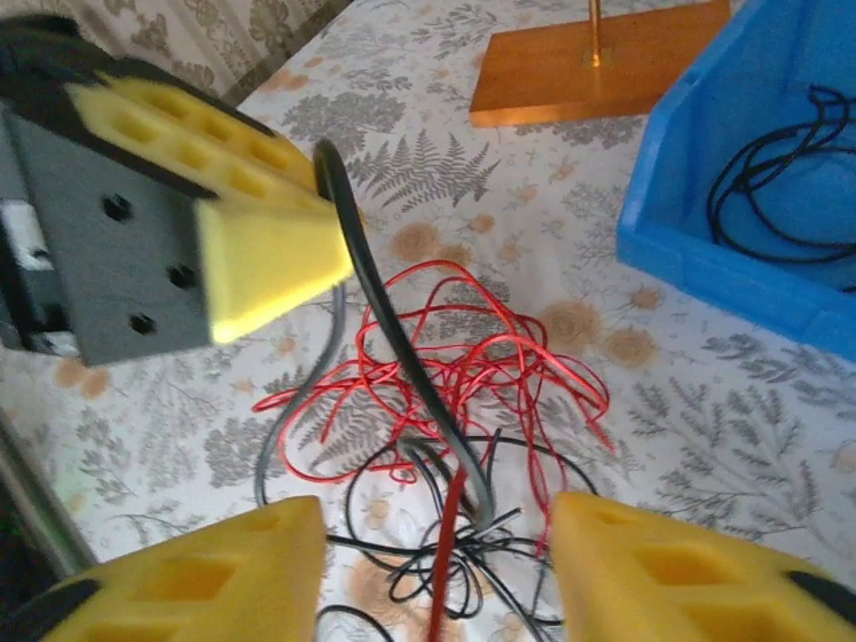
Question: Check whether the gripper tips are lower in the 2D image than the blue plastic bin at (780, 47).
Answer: Yes.

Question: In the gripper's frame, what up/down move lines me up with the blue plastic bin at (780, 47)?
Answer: The up/down offset of the blue plastic bin at (780, 47) from the tool axis, in gripper coordinates, is 9.1 cm up.

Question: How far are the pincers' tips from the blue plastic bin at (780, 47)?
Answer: From the fingertips, the distance to the blue plastic bin comes to 39.5 cm.

